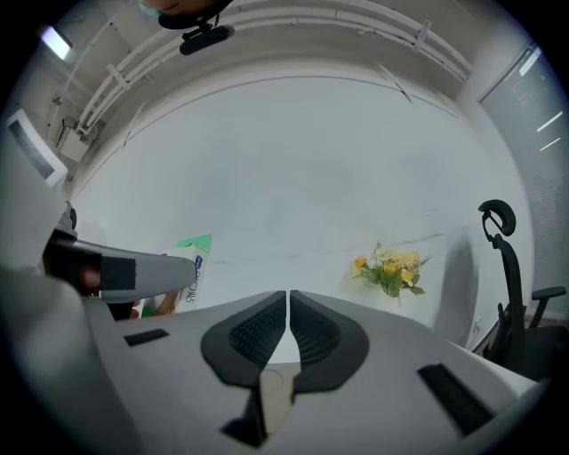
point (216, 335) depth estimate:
0.048 m
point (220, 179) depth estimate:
0.466 m
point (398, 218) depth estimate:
0.412 m
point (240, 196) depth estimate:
0.449 m
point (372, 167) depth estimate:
0.448 m
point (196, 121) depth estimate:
0.544 m
